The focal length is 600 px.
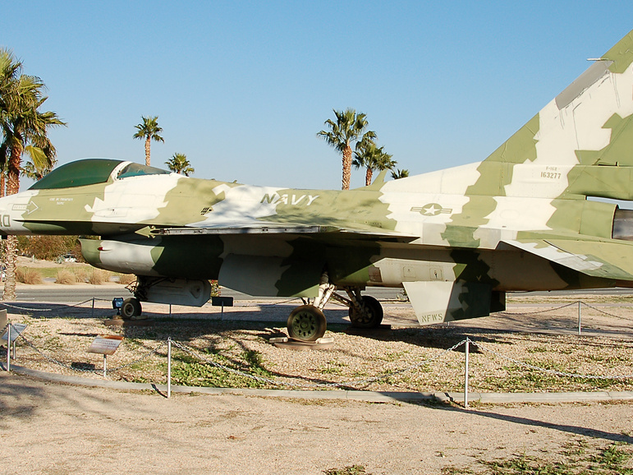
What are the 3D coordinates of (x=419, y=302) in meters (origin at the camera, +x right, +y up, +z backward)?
(2.01, -1.25, -11.69)

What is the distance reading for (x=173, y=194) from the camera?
13805mm

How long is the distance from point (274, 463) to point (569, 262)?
632cm

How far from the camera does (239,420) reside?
742 cm

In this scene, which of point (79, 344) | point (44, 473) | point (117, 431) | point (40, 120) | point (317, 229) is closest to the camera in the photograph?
point (44, 473)

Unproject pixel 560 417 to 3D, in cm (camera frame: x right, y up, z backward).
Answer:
(309, -228, -762)

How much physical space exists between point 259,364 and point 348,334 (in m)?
3.86

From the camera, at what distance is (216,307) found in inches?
878

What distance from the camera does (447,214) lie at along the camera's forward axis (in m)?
11.8

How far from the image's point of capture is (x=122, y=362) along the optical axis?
36.6ft

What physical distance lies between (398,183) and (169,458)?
27.4 ft

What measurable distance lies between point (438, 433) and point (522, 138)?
7093mm

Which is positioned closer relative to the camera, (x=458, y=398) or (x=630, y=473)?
(x=630, y=473)

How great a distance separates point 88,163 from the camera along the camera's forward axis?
47.9 ft

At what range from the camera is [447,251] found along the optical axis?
11.7 m

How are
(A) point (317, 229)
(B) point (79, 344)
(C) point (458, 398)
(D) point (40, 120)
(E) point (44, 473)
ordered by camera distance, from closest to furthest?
(E) point (44, 473) → (C) point (458, 398) → (A) point (317, 229) → (B) point (79, 344) → (D) point (40, 120)

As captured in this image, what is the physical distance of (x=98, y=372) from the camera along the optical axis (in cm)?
1006

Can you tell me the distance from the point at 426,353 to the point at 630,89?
6.33 m

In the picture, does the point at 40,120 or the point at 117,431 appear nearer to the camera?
the point at 117,431

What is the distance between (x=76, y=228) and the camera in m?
14.2

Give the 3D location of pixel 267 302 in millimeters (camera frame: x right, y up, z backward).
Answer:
(-1909, -2533, -23507)

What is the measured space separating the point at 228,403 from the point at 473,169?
22.5 ft
